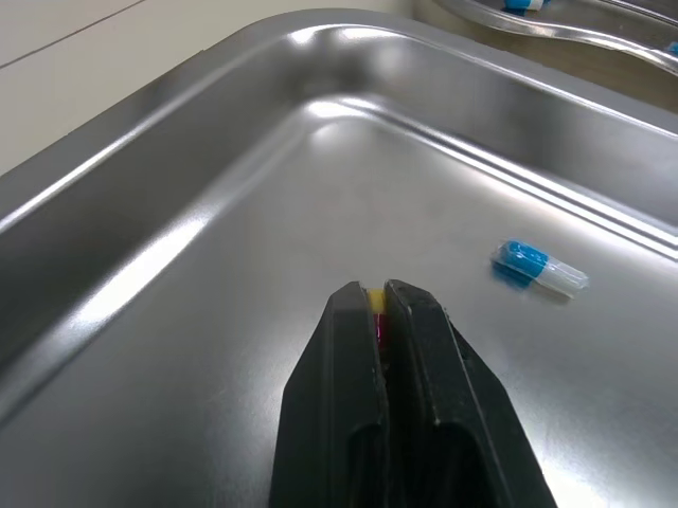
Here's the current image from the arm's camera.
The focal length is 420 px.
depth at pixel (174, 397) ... 9 centimeters
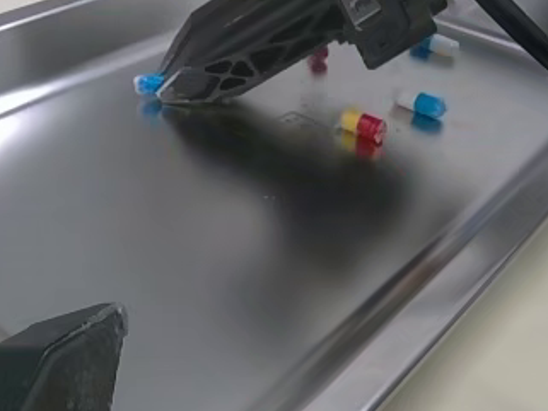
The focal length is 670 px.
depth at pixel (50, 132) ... 23 centimeters
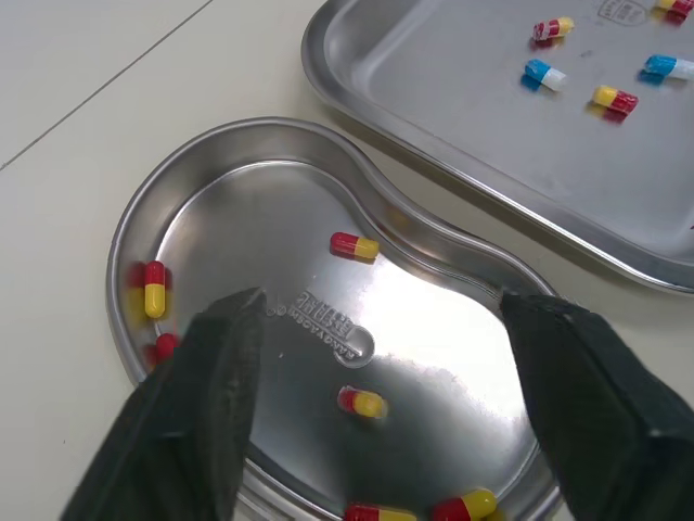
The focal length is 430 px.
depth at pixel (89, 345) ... 15 centimeters
